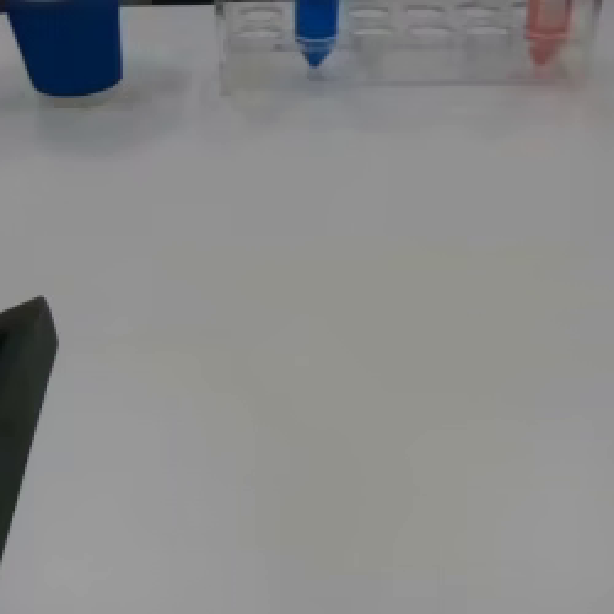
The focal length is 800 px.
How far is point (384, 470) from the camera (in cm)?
28.5
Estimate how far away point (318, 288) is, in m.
0.361
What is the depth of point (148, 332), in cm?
34.1
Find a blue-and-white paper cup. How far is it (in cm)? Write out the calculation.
Position in the image: (77, 30)
Edges: (6, 13), (119, 8)
Apparent size = √((119 − 6)² + (13 − 8)²) = 113 px
Real size ≈ 6.5 cm
Distance from the camera = focal length × real size ÷ apparent size = 800 × 6.5 ÷ 113 = 46.0 cm
